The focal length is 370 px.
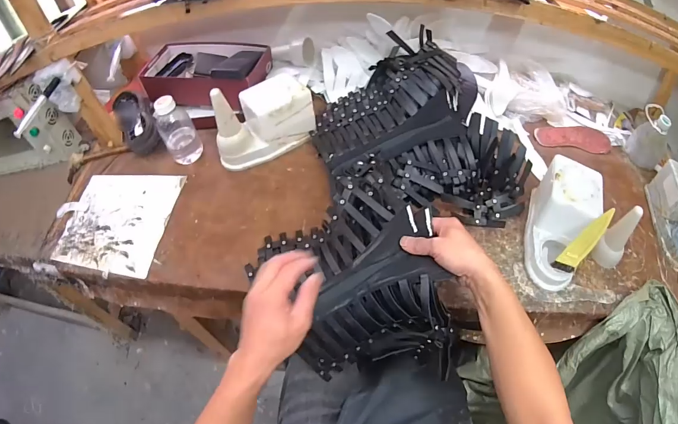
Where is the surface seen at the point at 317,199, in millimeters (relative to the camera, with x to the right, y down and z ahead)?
(-38, -23, 655)

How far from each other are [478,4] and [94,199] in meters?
0.846

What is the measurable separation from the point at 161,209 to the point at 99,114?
32.4 cm

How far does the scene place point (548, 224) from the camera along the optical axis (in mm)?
519

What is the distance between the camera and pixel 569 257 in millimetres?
491

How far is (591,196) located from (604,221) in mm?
50

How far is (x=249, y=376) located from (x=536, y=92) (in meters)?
0.840

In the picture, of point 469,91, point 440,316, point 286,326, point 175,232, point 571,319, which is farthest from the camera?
point 469,91

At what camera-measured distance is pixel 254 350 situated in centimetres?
35.2

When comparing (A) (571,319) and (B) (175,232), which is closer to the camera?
(A) (571,319)

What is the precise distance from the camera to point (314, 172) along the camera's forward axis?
0.690 metres

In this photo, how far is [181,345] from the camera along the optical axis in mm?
1194

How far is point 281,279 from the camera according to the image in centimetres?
37.8

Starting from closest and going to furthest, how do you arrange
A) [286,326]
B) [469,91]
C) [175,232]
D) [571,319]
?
[286,326] → [571,319] → [175,232] → [469,91]

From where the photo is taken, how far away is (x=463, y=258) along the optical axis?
0.430 m

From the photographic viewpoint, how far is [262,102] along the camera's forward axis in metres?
0.650

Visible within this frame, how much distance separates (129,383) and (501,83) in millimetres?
1560

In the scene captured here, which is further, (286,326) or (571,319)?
(571,319)

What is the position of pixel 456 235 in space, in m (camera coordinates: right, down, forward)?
(0.150, 0.028, 0.454)

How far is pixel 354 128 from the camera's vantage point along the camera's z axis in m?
0.683

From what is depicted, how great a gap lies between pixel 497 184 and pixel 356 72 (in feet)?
1.245

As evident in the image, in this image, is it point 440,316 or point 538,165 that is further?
point 538,165

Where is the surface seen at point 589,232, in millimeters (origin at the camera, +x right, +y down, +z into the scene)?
(385, 19, 471)
